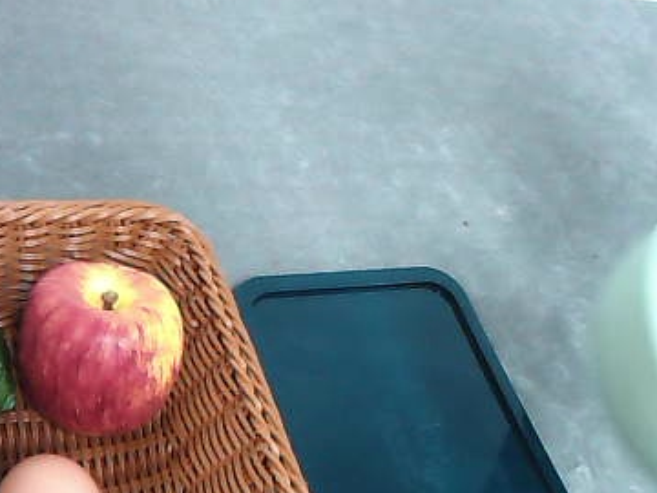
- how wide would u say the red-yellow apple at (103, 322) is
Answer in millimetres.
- 67mm
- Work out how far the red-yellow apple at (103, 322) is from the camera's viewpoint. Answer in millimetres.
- 339mm
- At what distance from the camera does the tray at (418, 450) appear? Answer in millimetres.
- 461mm
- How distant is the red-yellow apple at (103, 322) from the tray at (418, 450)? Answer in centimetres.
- 20.2cm
